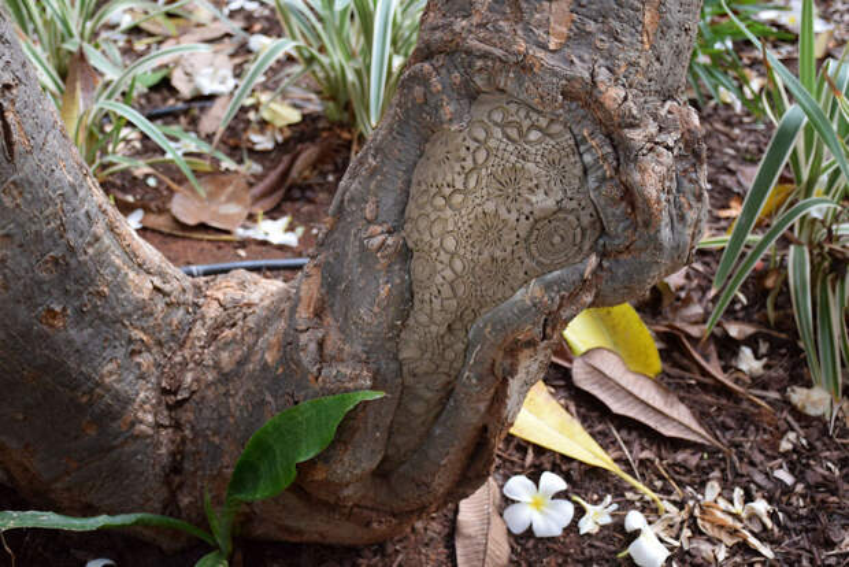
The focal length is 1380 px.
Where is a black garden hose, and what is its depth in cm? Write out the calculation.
Location: (245, 266)
Opposite edges: (181, 270), (308, 260)
Apparent size = sqrt((308 - 181)^2 + (270 - 260)^2) = 127 px
Actual size ≈ 16.2 cm
Distance = focal length * actual size / apparent size = 1380 * 16.2 / 127 = 176.0 cm
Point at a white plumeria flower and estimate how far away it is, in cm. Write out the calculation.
Location: (537, 506)
Opposite edges: (504, 493), (571, 518)
Apparent size = sqrt((571 - 504)^2 + (518 - 493)^2) = 72 px
Actual size ≈ 7.4 cm
Distance = focal length * actual size / apparent size = 1380 * 7.4 / 72 = 141.8 cm
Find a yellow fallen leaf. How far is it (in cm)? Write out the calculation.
Location: (566, 436)
Opposite edges: (523, 404), (663, 507)
Apparent size = sqrt((663 - 523)^2 + (507 - 404)^2) = 174 px
Actual size ≈ 19.2 cm
Distance = focal length * actual size / apparent size = 1380 * 19.2 / 174 = 152.3 cm
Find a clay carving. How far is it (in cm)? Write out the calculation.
Location: (486, 234)
Opposite edges: (388, 456), (544, 114)
Apparent size = sqrt((544 - 388)^2 + (456 - 114)^2) = 376 px
Actual size ≈ 31.0 cm
Distance = focal length * actual size / apparent size = 1380 * 31.0 / 376 = 113.8 cm
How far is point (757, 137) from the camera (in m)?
2.04
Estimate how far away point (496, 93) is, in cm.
110.8
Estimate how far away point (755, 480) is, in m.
1.51
